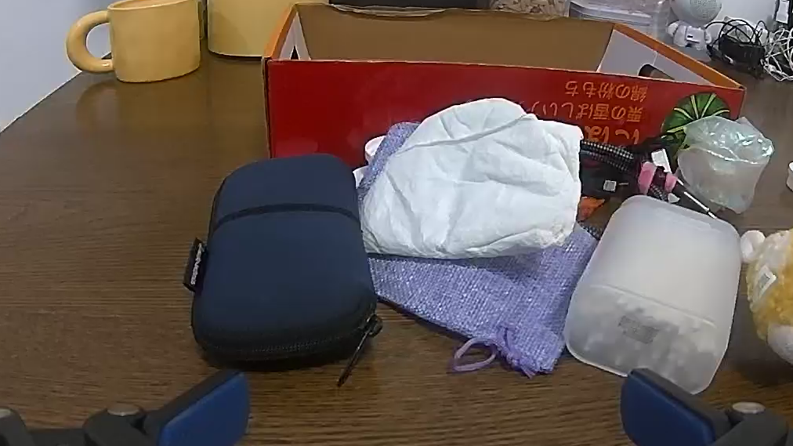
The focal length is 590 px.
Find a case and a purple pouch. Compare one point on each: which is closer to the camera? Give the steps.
Case: at (280, 284), depth ≈ 20.8 cm
Purple pouch: at (507, 306), depth ≈ 23.3 cm
Comparison: 20.8 < 23.3
Closer: case
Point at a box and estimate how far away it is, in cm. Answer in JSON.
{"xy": [345, 75], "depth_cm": 32.3}
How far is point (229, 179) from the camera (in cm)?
28.7
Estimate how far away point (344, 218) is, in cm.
25.2
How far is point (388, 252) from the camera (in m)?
0.264
